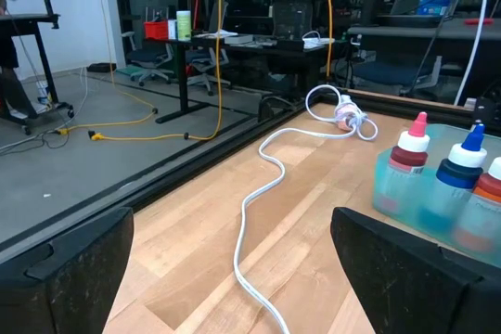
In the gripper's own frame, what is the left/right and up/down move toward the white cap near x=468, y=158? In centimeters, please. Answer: 24.3 to the right, 3.2 down
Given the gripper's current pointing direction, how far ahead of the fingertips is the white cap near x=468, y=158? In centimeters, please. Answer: 18.1
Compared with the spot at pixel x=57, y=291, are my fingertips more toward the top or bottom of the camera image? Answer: top
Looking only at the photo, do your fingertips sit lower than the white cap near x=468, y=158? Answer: yes
